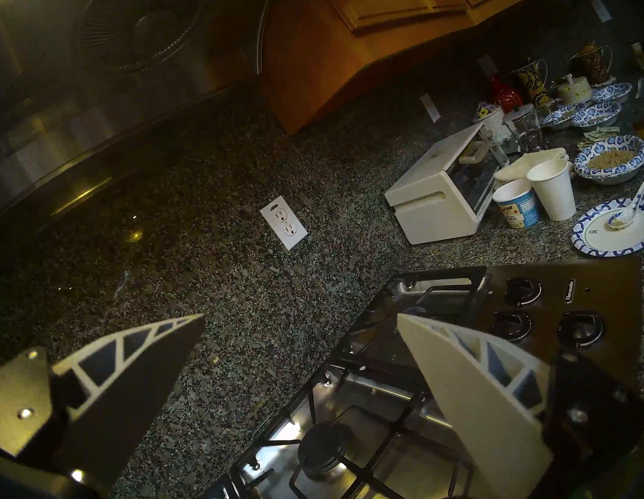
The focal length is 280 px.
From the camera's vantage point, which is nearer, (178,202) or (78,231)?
(78,231)

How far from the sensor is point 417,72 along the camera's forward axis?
1.033 m

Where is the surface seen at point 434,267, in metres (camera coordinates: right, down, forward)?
(0.279, 0.044, 0.697)

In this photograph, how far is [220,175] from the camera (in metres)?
0.573

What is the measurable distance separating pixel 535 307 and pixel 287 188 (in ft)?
1.756

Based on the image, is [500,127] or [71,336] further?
[500,127]

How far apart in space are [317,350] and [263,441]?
8.90 inches

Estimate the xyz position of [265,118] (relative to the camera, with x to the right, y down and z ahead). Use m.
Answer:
(-0.132, -0.312, 0.646)

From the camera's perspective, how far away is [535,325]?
0.383m

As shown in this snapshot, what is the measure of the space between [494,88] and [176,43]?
1428mm

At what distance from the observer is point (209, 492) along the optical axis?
425 millimetres

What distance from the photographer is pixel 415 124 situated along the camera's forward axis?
3.185 ft

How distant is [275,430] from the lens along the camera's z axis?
0.492 meters

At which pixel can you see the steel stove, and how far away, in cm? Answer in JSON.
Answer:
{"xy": [369, 476], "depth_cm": 33.3}

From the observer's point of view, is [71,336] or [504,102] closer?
[71,336]

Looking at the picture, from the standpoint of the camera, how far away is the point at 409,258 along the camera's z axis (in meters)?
0.811

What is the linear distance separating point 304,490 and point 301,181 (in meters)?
0.605

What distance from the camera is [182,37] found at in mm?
380
